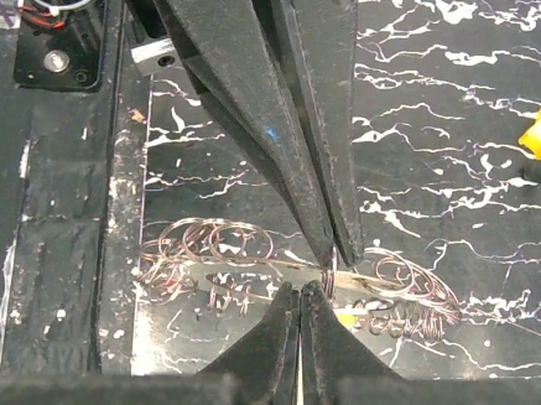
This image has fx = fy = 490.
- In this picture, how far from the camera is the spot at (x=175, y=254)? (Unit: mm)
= 398
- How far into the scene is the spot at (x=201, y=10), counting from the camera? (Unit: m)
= 0.111
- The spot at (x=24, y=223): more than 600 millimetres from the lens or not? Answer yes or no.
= No
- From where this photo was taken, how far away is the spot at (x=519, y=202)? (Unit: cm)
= 42.8
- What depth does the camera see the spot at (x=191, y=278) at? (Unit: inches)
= 15.5
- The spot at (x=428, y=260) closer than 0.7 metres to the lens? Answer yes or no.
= Yes
